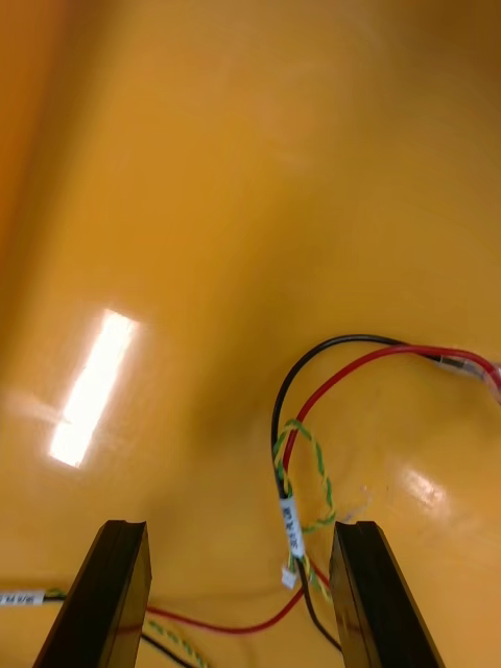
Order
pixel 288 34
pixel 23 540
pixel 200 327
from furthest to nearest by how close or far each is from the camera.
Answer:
pixel 23 540
pixel 200 327
pixel 288 34

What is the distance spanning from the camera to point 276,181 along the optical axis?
0.100 meters

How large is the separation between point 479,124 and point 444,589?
14.7cm

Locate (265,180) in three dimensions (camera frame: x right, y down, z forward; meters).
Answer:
(0.006, -0.037, 0.100)

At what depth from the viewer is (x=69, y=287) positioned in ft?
0.364

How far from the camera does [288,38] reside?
0.294ft

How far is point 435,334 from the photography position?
0.111 m

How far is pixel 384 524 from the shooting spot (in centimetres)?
13.4

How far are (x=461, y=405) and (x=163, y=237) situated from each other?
0.096 metres

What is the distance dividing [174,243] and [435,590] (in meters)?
0.147

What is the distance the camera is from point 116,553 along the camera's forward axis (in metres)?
0.094

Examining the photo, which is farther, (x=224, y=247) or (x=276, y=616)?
(x=276, y=616)

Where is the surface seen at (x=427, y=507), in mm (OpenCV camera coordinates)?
(60, 56, 131)

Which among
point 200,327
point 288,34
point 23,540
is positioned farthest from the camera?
point 23,540

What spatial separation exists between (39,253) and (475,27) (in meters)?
0.114

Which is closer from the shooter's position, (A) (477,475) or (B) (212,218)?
(B) (212,218)

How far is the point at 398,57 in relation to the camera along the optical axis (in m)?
0.090

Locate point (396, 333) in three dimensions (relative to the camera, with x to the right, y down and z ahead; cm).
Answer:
(4.2, 0.0, 11.2)

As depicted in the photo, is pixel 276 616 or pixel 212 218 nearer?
pixel 212 218

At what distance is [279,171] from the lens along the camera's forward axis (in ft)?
0.325

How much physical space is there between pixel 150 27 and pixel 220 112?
0.075 feet

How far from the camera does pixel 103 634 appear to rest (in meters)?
0.075
